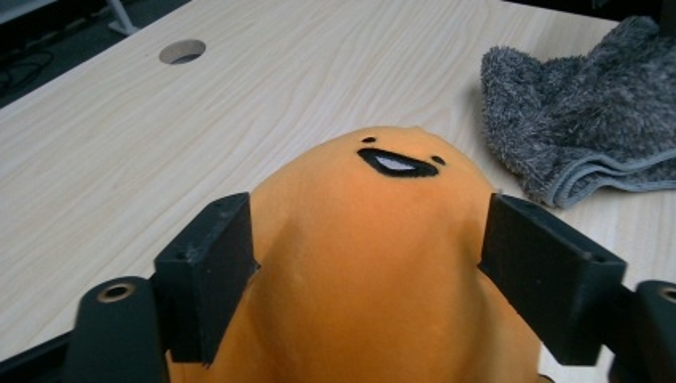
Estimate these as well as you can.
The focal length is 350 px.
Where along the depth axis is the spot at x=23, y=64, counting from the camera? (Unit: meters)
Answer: about 1.661 meters
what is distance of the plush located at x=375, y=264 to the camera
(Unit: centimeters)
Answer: about 8.4 centimeters
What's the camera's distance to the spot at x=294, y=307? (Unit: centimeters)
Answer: about 8.4 centimeters
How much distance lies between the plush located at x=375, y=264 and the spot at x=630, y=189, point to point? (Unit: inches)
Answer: about 8.8 inches
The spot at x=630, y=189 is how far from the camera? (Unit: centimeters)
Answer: about 21.8 centimeters
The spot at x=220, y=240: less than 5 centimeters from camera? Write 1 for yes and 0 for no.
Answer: 0
